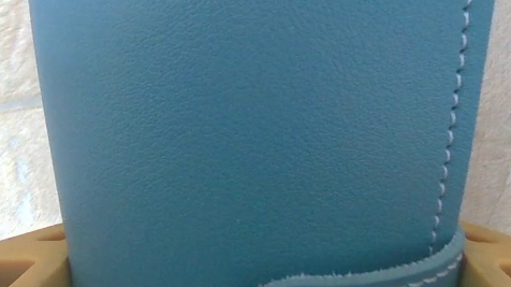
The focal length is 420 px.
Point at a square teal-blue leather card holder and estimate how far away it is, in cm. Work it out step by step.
Pixel: (254, 151)
Edge pixels: (50, 149), (470, 149)
Size in the image = 470 - 50 = 420 px
Actual size: about 6.3 cm
Distance from the camera = focal length * actual size / size in the image = 420 * 6.3 / 420 = 6.3 cm
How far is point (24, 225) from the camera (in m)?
0.121
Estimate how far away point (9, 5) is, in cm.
11.0
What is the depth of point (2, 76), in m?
0.114
